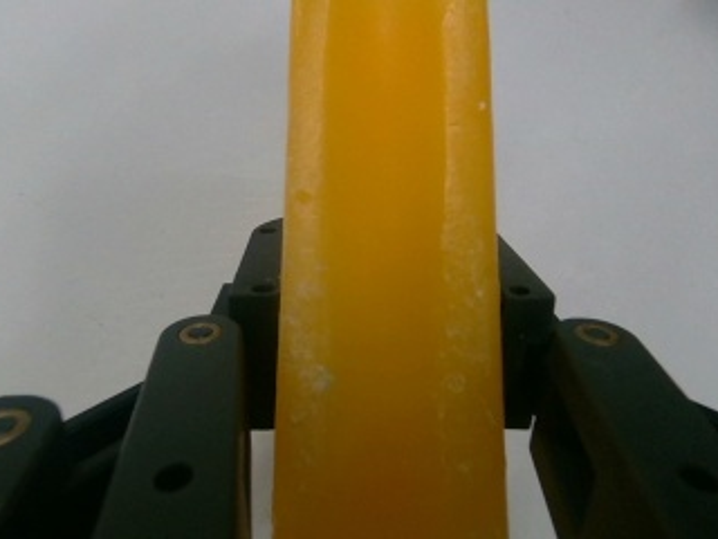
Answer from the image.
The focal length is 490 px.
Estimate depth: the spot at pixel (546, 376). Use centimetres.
About 8.1 centimetres
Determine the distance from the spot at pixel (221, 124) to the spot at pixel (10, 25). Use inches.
About 3.2 inches
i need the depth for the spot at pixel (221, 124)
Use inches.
About 6.4 inches
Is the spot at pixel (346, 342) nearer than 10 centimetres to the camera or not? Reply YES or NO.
YES
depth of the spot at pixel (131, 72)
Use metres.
About 0.162 metres
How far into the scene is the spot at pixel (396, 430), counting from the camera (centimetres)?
About 7.0 centimetres
